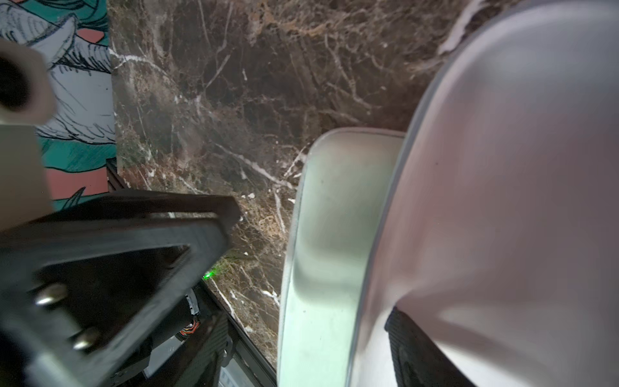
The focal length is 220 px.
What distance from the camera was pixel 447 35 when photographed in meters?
0.103

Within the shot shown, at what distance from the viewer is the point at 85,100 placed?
35.3 centimetres

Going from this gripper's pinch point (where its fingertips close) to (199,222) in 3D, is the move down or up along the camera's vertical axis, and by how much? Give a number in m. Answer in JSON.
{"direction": "up", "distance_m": 0.041}

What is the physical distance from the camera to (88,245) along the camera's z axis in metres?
0.080

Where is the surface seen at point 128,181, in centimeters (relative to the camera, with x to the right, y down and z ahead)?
(-30.9, -2.8, 37.7)

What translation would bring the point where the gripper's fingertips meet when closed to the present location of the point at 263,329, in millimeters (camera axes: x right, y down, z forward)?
(-52, 82, 143)

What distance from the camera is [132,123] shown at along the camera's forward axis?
12.55 inches

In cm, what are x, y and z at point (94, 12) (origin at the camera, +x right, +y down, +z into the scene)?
(-30.8, -25.4, 31.7)

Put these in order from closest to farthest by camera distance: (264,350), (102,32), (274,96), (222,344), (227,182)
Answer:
1. (222,344)
2. (274,96)
3. (227,182)
4. (264,350)
5. (102,32)

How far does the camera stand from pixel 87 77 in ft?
1.124

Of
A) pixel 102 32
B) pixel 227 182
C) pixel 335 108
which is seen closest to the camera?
pixel 335 108

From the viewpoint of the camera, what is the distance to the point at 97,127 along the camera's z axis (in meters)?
0.382

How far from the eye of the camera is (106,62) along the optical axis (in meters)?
0.350

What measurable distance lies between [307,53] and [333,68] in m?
0.023

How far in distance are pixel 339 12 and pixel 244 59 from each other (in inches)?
3.33

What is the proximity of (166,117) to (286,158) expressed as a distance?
0.189m

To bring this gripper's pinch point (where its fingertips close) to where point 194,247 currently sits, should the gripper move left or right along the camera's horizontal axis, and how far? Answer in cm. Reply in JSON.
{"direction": "left", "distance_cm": 5.4}

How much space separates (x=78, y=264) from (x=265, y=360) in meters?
0.218

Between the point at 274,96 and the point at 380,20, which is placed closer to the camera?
the point at 380,20

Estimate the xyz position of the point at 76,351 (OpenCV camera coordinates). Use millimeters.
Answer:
(-88, 54, 83)

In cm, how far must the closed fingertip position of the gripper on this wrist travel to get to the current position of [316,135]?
10.9

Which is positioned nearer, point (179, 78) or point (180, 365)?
point (180, 365)

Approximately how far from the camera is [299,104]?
0.512ft

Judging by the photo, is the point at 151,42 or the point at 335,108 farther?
the point at 151,42

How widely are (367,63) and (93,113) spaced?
47.0 centimetres

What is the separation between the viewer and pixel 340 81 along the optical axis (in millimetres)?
136

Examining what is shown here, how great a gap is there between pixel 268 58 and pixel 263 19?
0.025 meters
